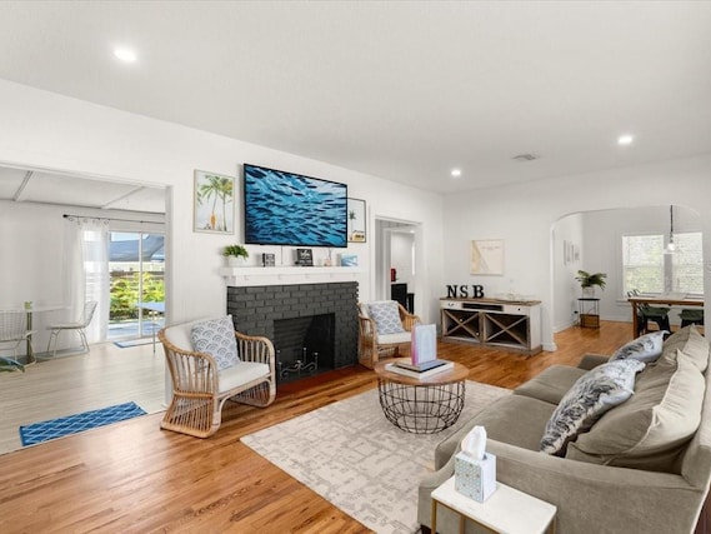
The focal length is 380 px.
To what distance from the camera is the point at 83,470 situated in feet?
8.38

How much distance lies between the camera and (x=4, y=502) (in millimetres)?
2241

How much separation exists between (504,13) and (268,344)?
10.3ft

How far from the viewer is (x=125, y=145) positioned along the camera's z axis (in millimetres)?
3309

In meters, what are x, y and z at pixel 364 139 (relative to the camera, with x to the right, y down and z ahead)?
(0.10, -1.34, 3.98)

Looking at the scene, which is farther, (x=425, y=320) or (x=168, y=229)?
(x=425, y=320)

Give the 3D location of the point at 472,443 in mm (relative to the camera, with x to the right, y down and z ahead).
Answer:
(438, 654, 1387)

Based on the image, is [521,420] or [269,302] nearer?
[521,420]

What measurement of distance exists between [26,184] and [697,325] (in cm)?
1017

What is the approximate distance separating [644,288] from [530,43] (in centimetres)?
851

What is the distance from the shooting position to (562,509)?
1.30m

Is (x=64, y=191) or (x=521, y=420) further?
(x=64, y=191)

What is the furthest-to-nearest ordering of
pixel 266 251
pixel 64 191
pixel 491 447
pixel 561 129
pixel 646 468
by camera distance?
pixel 64 191
pixel 266 251
pixel 561 129
pixel 491 447
pixel 646 468

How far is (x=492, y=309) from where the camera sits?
5.87m

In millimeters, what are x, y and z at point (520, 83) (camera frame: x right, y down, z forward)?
(1207, -1341, 2712)

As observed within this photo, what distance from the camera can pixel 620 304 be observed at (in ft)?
28.5

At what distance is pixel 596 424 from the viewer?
59.7 inches

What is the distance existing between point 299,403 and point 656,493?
9.79ft

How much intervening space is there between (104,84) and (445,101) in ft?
8.42

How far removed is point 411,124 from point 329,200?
5.39 feet

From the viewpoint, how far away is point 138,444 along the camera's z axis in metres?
2.90

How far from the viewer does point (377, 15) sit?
78.6 inches

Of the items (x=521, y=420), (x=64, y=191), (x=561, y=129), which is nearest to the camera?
(x=521, y=420)
